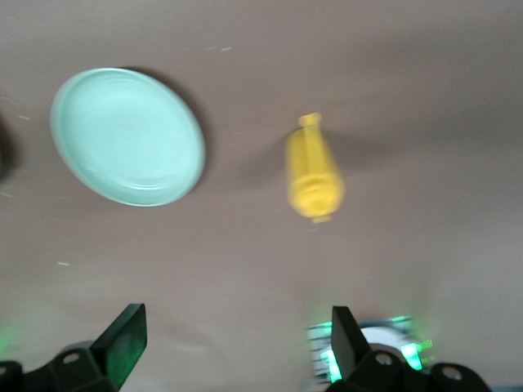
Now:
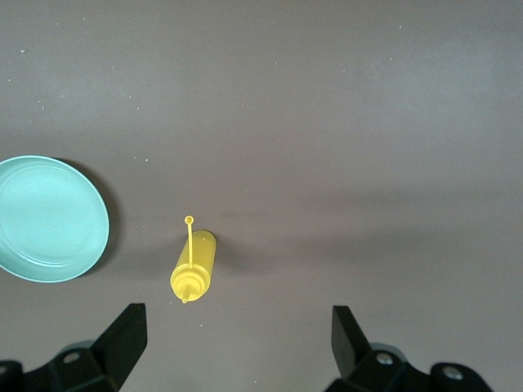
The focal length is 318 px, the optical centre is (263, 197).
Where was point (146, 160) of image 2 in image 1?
[225, 49]
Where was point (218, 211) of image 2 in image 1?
[322, 102]
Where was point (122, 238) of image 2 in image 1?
[214, 149]
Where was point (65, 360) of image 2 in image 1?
on the gripper
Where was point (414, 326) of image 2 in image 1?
out of view
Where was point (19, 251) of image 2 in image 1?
[115, 177]
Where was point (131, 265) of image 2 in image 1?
[230, 178]
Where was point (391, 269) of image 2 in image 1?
out of view
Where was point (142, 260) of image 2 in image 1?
[240, 170]
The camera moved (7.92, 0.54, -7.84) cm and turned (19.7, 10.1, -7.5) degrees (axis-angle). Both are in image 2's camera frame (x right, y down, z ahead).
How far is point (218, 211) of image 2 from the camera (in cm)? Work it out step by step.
In image 1: (322, 102)
Lens distortion: small
Without the rotation = (322, 102) rotated by (-19.7, -10.1, 7.5) degrees = (268, 219)
Parallax in x = 268 - 218 = 50 px
Pixels from centre = 268 - 263 = 5 px
Depth = (focal length * move right - pixels from centre * move ahead) / parallax = (318 * 7.92 - 5 * (-7.84)) / 50 = (2518.56 - (-39.2)) / 50 = 2557.76 / 50 = 51.2 cm
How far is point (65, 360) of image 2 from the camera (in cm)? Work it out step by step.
In image 1: it moves with the camera, so can't triangulate
Estimated depth ~ 10.2 cm
